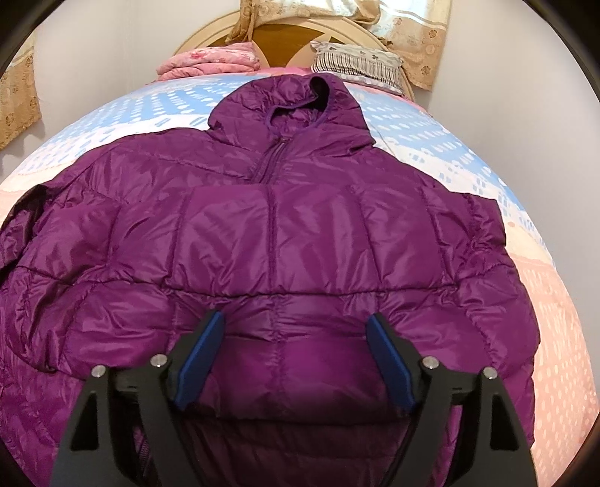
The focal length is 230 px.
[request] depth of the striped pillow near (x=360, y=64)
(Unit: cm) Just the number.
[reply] 95.2
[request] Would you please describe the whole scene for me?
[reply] A purple quilted jacket is spread out on a bed with a patterned cover, and two dark gripper jaws with blue pads reach in from the bottom. At the far end of the bed are a folded pink bundle, a patterned pillow and a curved headboard. Patterned curtains hang near the pale walls.
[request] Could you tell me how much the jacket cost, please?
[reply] I can't tell its price from the photo.
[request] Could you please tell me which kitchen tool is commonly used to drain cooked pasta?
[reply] A colander.
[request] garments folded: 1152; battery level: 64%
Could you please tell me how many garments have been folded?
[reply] So far, 1152 garments have been folded.
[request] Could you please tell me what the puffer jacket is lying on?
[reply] The puffer jacket is lying on a bed.
